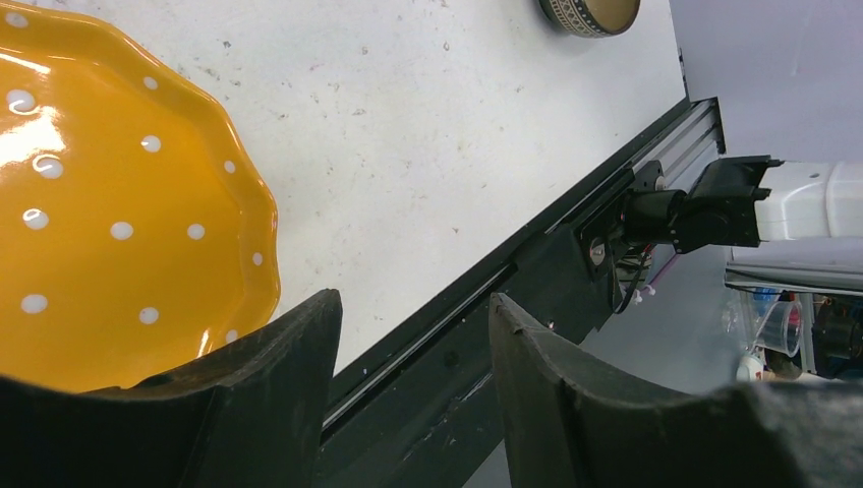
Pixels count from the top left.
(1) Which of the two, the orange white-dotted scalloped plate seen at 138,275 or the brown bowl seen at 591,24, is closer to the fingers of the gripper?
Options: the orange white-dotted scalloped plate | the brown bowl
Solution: the orange white-dotted scalloped plate
